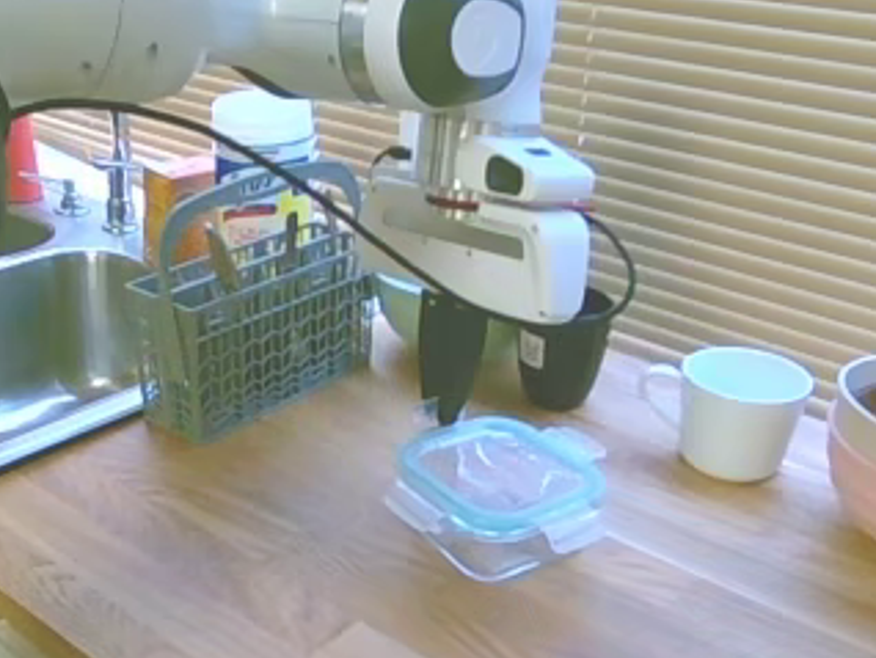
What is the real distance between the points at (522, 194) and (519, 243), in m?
0.040
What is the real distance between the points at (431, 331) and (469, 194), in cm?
11.3
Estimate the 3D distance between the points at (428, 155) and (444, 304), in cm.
11.1
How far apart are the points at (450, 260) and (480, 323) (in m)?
0.052
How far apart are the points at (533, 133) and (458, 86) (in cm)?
10.3
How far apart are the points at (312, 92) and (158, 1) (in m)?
0.255
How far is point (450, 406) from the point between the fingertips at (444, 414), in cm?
1.6
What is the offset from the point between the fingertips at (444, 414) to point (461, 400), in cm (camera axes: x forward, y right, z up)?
-0.9, 1.2, 1.0
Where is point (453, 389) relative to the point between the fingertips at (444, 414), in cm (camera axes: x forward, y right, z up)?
-2.2, 0.4, 1.8
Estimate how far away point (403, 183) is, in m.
0.789
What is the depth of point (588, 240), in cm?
70.8
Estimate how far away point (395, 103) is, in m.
0.656
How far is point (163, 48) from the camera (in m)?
0.466
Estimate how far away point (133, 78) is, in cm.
46.9
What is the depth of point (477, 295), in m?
0.748
